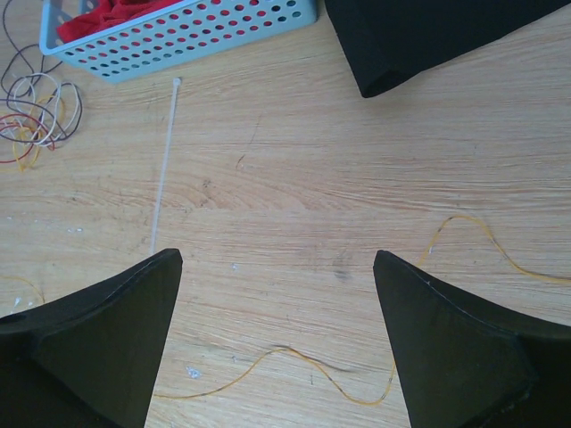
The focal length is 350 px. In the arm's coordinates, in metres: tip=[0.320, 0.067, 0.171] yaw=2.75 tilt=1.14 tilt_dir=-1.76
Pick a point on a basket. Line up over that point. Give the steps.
Basket: at (189, 30)
Where the gripper would land: (358, 274)
Gap right in the picture ≈ -0.141 m
Gap up in the picture ≈ 0.234 m
Picture right, in the arm's axes = (cos(yaw), sin(yaw)) = (cos(2.75), sin(2.75)) = (-0.924, 0.382)
Picture up, in the arm's axes = (-sin(yaw), cos(yaw)) = (-0.382, -0.924)
Move = gap right × picture right + gap up × picture up = -0.141 × (-0.924, 0.382) + 0.234 × (-0.382, -0.924) = (0.041, -0.270) m
Goal = tip + move = (0.320, 0.067) + (0.041, -0.270) = (0.361, -0.203) m
Length of the move = √(0.041² + (-0.270)²) = 0.273 m
Lined up to begin with (within 0.02 m)? 0.273 ≥ 0.02, so no
